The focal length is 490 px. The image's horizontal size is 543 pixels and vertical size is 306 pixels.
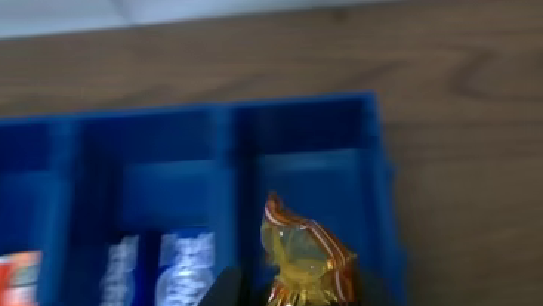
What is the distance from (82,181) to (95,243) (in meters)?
0.04

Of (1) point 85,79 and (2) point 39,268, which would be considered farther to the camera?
(1) point 85,79

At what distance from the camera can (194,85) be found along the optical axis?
0.41m

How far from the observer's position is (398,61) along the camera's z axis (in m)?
0.41

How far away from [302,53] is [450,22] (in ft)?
0.44

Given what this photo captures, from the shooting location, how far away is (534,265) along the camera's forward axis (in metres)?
0.33

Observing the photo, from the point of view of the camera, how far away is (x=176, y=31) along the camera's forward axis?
436 mm

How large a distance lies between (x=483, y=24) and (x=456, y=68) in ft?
0.18

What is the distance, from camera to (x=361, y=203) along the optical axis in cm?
35.6

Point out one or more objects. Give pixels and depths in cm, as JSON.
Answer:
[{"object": "gold-wrapped candy", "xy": [301, 274], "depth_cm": 8.2}]

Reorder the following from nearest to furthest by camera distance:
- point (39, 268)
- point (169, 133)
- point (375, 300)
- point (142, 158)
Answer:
point (375, 300) → point (39, 268) → point (169, 133) → point (142, 158)

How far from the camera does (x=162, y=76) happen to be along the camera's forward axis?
42.0cm

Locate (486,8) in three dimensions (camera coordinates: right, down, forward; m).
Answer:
(0.194, -0.131, 0.416)

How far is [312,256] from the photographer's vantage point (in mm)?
83

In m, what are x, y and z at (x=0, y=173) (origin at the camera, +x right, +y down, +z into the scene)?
(-0.202, 0.015, 0.380)

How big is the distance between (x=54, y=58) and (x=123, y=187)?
14.8cm

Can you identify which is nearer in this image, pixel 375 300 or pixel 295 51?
pixel 375 300

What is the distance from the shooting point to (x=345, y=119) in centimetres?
32.7
